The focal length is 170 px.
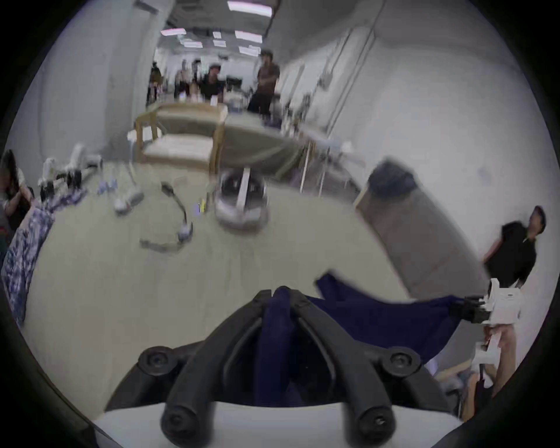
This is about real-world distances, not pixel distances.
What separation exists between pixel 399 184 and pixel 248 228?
2.495ft

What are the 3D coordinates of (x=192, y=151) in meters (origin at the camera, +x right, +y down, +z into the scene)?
(-0.573, -0.481, 0.928)

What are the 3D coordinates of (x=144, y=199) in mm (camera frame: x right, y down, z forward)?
(-526, -98, 498)

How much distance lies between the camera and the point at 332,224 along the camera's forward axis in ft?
2.694

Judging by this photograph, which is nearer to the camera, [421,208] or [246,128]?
[421,208]

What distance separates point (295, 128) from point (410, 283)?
7.389 ft

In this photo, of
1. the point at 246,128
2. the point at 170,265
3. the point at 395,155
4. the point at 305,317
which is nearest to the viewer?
the point at 305,317

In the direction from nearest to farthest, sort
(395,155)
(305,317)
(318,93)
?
(305,317) → (395,155) → (318,93)

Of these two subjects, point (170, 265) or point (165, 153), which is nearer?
point (170, 265)

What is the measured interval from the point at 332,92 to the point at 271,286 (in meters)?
3.768

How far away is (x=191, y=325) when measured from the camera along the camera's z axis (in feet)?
0.993

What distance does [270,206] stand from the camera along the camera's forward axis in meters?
0.740

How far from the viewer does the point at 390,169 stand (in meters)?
0.745

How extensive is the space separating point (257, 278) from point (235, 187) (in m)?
0.352

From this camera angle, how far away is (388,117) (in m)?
2.037

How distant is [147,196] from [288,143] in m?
1.594

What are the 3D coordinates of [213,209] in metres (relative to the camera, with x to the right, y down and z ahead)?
(-0.254, -0.056, 0.597)

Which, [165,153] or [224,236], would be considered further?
[165,153]

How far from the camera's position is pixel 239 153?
5.564ft

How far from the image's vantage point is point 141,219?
0.436 metres

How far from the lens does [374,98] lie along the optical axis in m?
2.268

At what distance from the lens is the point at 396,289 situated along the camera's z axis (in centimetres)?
63.4

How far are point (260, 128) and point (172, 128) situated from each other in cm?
99.2
